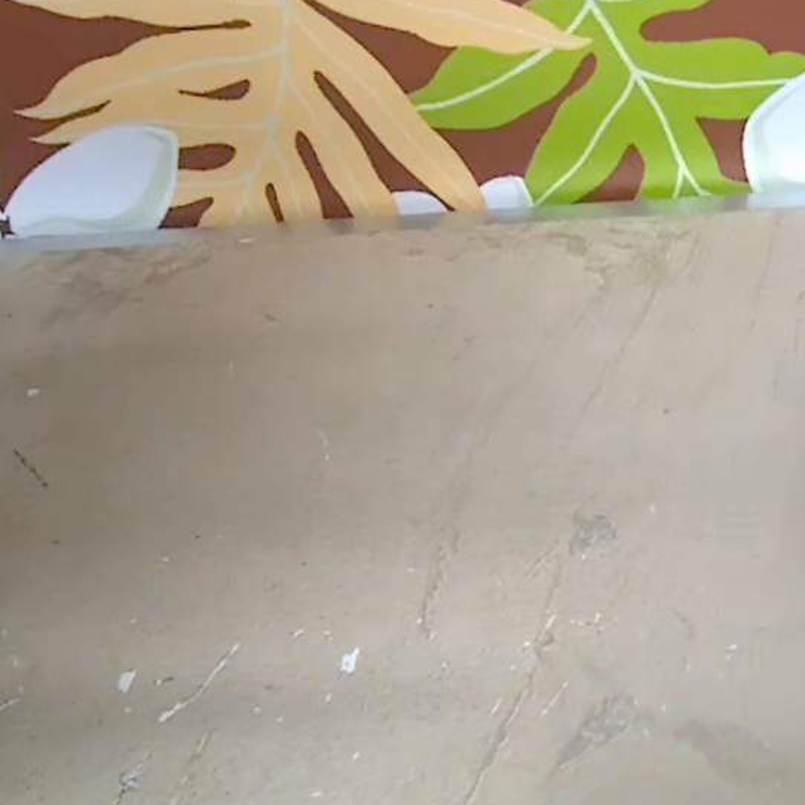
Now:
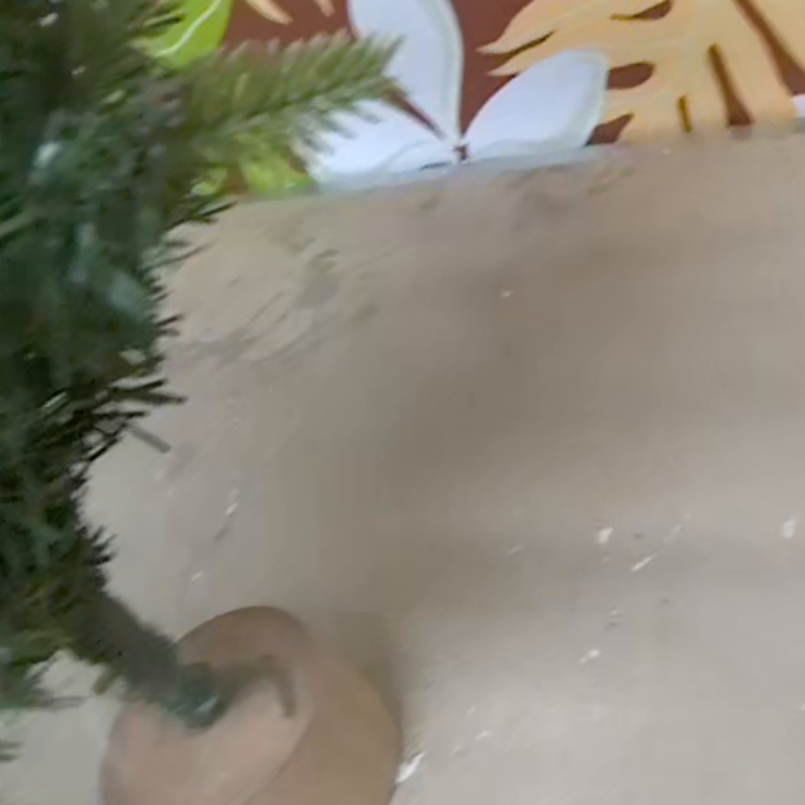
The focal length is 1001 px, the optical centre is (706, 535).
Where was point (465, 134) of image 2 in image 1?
[6, 206]
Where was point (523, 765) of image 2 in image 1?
out of view
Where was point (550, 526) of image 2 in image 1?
[60, 672]
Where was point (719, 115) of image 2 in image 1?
[313, 206]
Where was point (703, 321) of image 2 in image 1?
[271, 428]
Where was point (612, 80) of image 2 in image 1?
[185, 160]
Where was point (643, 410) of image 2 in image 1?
[192, 529]
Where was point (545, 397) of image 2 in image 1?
[71, 515]
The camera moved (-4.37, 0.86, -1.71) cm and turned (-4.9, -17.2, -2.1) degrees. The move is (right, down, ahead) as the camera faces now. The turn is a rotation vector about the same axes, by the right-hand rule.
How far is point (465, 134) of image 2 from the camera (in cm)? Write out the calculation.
In image 1: (6, 206)
Lens distortion: small, but non-square pixels can throw off triangulation
Depth by eye ≈ 59.5 cm
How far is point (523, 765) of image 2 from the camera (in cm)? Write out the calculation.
In image 1: out of view, so can't triangulate
Depth by eye ≈ 32.8 cm
